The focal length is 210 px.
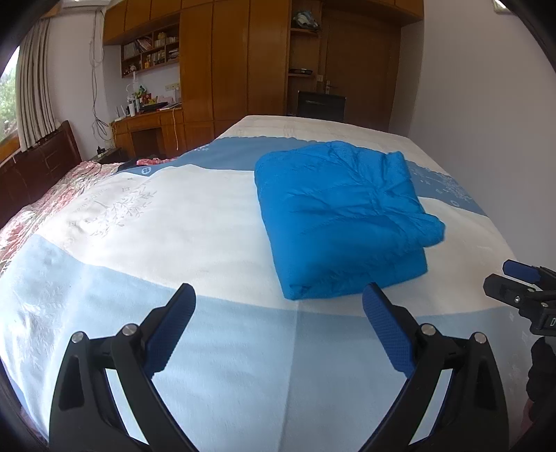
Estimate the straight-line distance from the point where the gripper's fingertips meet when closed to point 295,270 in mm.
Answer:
112

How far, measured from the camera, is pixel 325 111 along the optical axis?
1.663 metres

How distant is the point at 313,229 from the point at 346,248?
47 mm

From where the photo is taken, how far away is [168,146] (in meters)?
2.057

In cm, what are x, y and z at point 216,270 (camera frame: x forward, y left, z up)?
(27.2, 8.1, -5.6)

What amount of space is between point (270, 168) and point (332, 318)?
11.18 inches

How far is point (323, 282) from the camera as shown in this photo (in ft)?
0.781

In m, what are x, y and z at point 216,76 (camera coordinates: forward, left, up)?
(1.606, 0.579, 1.459)

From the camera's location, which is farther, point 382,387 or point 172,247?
point 172,247

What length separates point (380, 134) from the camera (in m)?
0.963

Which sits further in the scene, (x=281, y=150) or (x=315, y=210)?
(x=281, y=150)

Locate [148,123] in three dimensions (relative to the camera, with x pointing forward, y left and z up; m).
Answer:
(1.854, 1.438, 1.175)

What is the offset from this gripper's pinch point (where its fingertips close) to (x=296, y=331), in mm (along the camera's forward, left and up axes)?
(86, -22, -80)

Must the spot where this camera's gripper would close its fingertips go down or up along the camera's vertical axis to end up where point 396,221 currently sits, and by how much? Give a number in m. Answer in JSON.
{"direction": "up", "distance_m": 0.044}

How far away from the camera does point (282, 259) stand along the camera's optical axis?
0.263 metres

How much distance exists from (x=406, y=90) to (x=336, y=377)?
8.952 feet

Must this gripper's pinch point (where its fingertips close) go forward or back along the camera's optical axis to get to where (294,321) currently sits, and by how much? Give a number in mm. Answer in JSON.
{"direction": "forward", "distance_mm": 95}

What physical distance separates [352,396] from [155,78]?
321.3cm

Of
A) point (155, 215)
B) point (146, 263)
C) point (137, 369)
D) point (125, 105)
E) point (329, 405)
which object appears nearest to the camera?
point (137, 369)

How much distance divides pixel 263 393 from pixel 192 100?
230.4 centimetres

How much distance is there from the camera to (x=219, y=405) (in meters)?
0.147

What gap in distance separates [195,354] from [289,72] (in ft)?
7.366

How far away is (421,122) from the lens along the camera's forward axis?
5.032ft

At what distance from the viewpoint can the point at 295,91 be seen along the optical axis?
1.894 m

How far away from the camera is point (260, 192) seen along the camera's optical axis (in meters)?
0.380

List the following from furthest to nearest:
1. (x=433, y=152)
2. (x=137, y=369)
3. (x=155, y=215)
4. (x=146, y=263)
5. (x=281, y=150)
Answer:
(x=433, y=152) → (x=281, y=150) → (x=155, y=215) → (x=146, y=263) → (x=137, y=369)
